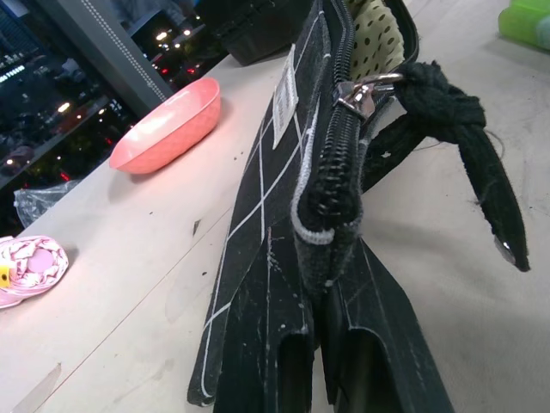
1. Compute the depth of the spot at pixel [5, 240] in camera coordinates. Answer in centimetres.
31.2
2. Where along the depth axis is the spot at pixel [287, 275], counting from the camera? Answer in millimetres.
68
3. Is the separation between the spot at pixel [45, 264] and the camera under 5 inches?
no
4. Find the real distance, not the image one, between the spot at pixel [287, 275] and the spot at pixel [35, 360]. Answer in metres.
0.265
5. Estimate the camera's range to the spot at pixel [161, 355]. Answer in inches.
6.8
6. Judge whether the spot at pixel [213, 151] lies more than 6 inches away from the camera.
yes
